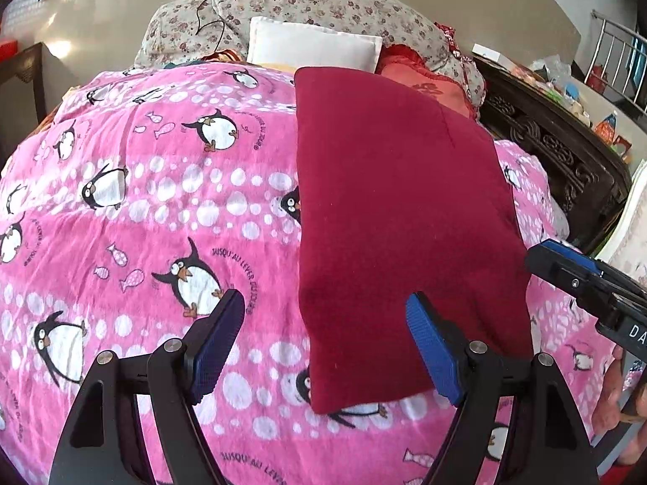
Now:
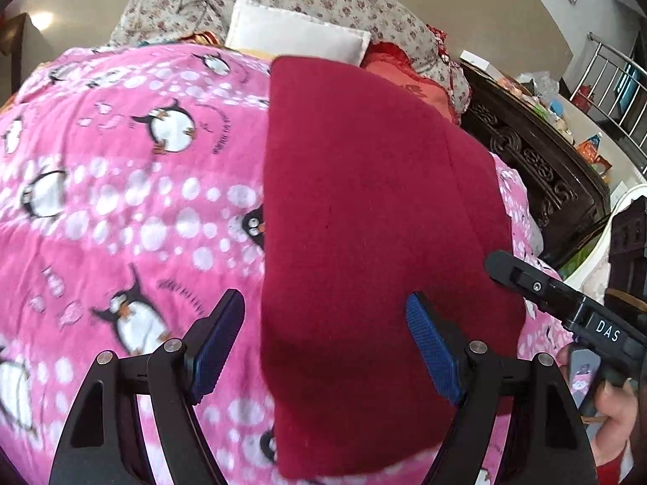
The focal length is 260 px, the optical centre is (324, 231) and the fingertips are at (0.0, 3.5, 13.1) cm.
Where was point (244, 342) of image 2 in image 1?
[285, 295]
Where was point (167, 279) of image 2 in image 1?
[220, 248]
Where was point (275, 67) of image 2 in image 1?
[297, 78]
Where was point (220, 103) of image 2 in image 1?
[255, 110]
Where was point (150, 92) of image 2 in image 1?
[193, 104]
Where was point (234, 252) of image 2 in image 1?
[276, 225]
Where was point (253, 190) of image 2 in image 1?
[289, 176]
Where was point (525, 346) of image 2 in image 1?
[545, 312]
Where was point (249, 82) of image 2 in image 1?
[276, 92]
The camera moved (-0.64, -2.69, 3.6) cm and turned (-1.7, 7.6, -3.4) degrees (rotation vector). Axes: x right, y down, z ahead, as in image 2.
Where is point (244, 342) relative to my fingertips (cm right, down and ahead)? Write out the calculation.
Same point in image 1: (285, 295)
Lens distortion: too large to triangulate
Estimated depth ≈ 13.3 cm
Right of the camera ≈ -4.5 cm
Down from the camera ≈ 6.3 cm
From the fingertips = (right, down, depth) - fingertips = (-4.5, 6.3, 13.3) - (0.0, 3.5, 13.1) = (-4.5, 2.8, 0.2) cm
Is that point where the fingertips would close? no
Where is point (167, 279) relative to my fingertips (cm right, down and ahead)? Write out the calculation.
Same point in image 1: (220, 248)
Lens distortion: too large to triangulate
Estimated depth ≈ 13.1 cm
Right of the camera ≈ -9.3 cm
Down from the camera ≈ 2.8 cm
From the fingertips = (right, down, depth) - fingertips = (-9.3, 2.8, 13.1) - (0.0, 3.5, 13.1) = (-9.3, -0.7, 0.0) cm
Is that point where the fingertips would close? no
